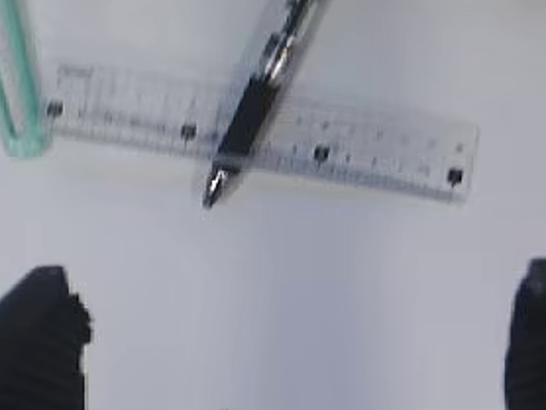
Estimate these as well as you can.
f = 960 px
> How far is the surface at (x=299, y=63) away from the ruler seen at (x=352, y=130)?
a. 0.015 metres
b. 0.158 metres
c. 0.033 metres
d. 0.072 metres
c.
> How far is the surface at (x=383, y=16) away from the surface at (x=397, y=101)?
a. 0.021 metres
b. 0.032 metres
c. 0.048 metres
b.
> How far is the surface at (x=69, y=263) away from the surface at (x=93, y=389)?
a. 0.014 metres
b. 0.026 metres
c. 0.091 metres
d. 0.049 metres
d.
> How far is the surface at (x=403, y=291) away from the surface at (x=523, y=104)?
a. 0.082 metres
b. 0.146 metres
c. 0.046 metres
a.
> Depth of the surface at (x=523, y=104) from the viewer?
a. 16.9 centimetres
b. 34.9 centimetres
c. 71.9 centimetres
b.
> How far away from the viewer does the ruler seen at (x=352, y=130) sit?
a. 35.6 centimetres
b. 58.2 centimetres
a.
